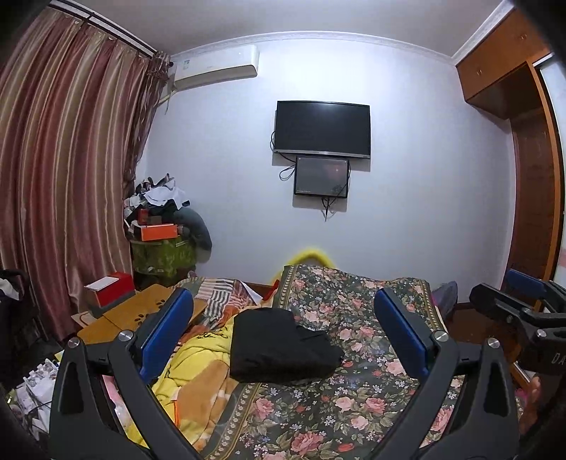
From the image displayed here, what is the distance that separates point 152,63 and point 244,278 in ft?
7.611

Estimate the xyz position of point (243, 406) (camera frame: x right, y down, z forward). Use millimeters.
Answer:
(-94, 412, 370)

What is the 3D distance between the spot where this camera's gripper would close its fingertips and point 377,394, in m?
0.446

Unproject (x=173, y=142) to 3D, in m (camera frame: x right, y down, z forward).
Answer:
(-1.036, -0.803, 1.734)

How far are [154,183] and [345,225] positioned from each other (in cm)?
174.4

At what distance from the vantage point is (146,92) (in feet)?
4.724

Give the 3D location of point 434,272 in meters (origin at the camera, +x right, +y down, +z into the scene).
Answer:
(1.302, 0.385, 1.522)

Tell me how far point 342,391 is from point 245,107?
1.891 m

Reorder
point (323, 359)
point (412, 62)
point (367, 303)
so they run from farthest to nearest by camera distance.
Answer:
1. point (412, 62)
2. point (367, 303)
3. point (323, 359)

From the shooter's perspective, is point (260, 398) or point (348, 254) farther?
point (348, 254)

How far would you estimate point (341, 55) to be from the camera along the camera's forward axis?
138.5 centimetres

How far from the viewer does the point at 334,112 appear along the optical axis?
1.431 meters

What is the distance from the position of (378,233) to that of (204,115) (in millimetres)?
1775

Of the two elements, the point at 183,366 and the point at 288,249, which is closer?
the point at 183,366

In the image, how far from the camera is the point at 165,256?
1.377 metres

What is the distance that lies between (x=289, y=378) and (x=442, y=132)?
6.539 ft

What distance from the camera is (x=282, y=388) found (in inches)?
17.16

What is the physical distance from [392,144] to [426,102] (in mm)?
581

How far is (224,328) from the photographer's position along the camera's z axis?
2.287 ft

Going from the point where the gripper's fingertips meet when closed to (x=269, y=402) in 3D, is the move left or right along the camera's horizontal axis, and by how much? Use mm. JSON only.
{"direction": "left", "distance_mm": 33}

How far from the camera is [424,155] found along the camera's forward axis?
141.2 cm

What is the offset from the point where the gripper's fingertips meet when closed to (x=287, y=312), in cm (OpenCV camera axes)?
(1.0, 24.1, 53.6)

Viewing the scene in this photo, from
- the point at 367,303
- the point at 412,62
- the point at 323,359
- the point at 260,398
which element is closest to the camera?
the point at 260,398

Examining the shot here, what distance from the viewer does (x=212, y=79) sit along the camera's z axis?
158.0 cm

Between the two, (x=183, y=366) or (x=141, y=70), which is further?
(x=141, y=70)

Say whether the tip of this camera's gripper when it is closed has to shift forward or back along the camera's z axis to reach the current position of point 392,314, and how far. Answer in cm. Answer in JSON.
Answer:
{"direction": "back", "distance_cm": 4.0}

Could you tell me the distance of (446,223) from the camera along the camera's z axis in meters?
1.450
